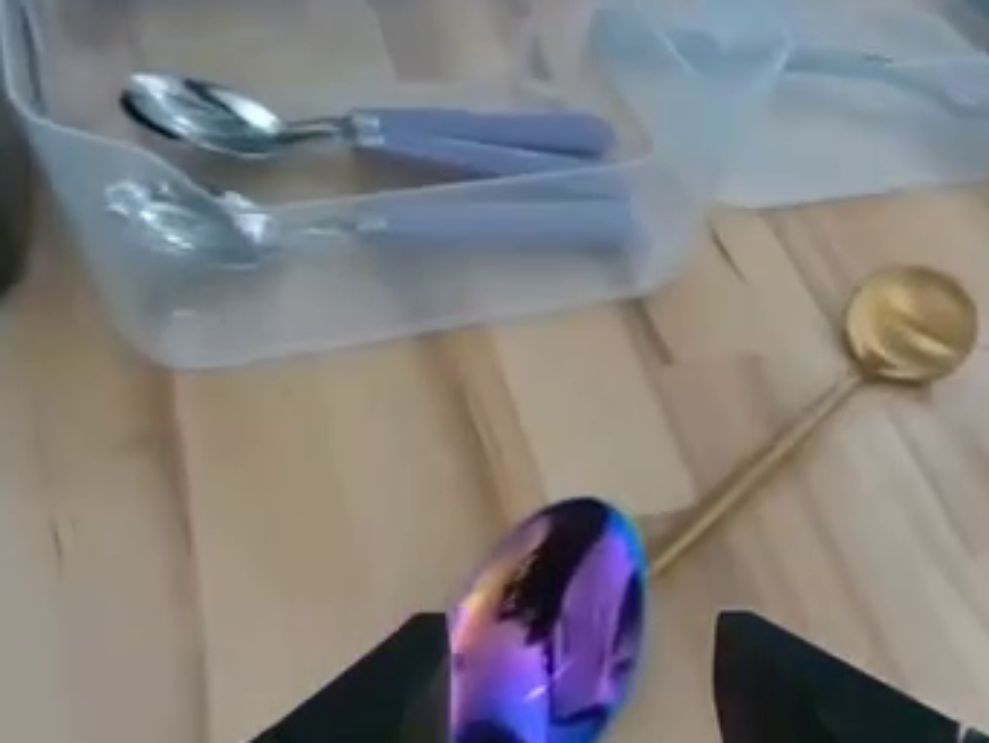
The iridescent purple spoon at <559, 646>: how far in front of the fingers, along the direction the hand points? 7.7 cm.
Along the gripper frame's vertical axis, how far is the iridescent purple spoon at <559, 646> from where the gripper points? Down 4.6 cm.
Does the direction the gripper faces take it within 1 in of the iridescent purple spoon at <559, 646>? No.
